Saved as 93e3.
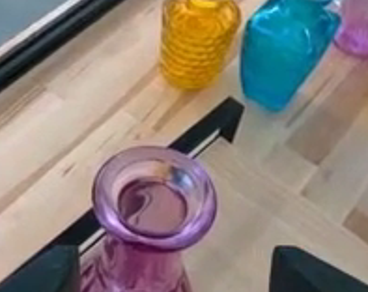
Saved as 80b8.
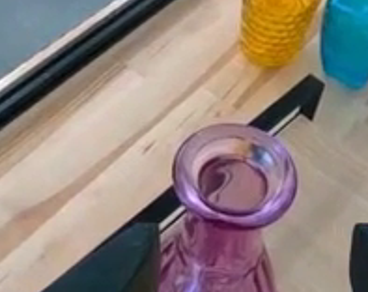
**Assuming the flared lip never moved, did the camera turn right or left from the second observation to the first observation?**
right

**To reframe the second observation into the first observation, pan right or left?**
right

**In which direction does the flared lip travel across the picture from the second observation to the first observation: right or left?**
left

